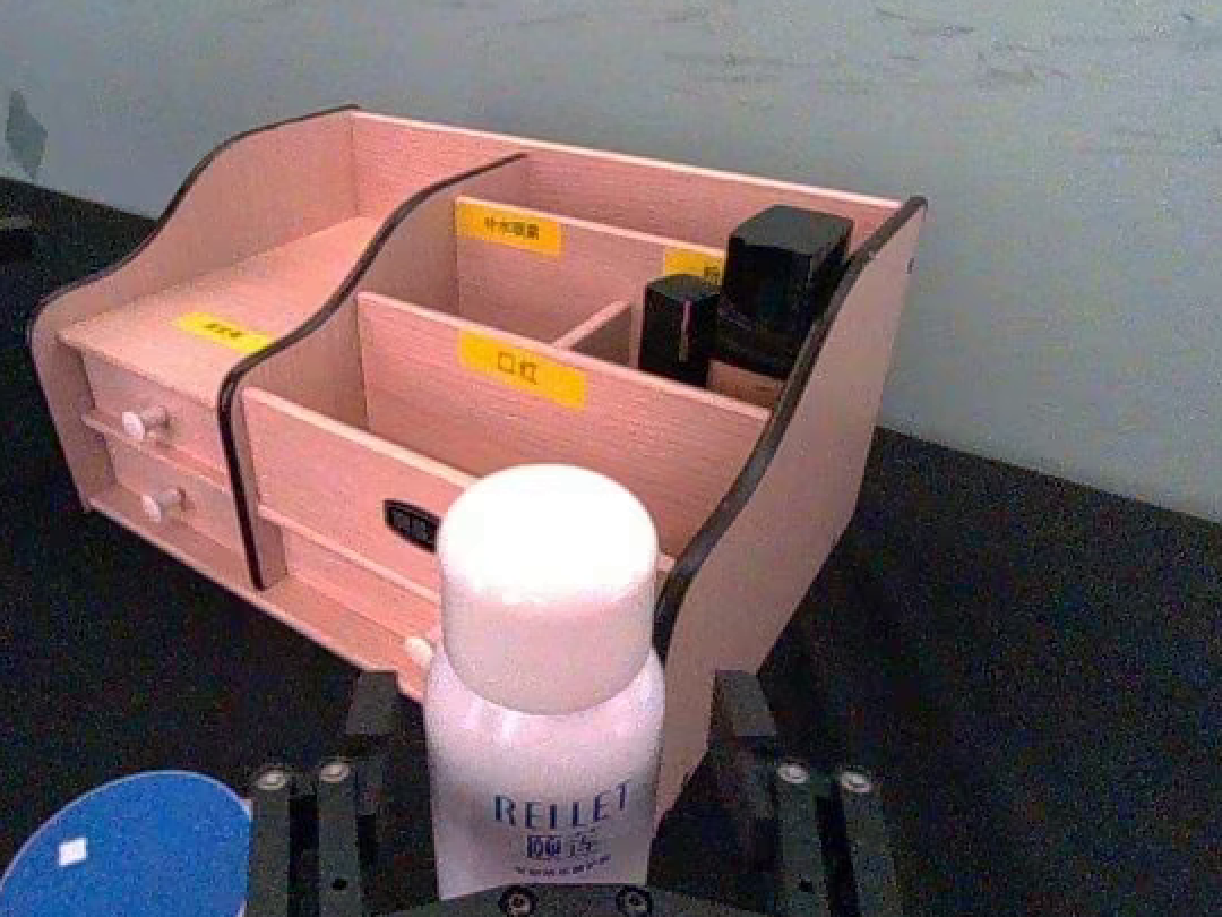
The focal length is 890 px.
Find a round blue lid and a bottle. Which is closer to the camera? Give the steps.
Round blue lid: at (136, 872), depth ≈ 18.6 cm
Bottle: at (544, 691), depth ≈ 13.8 cm
Compare the depths: 13.8 < 18.6
Closer to the camera: bottle
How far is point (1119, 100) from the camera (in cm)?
34.4
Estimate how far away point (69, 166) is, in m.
0.772
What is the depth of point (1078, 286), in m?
0.380
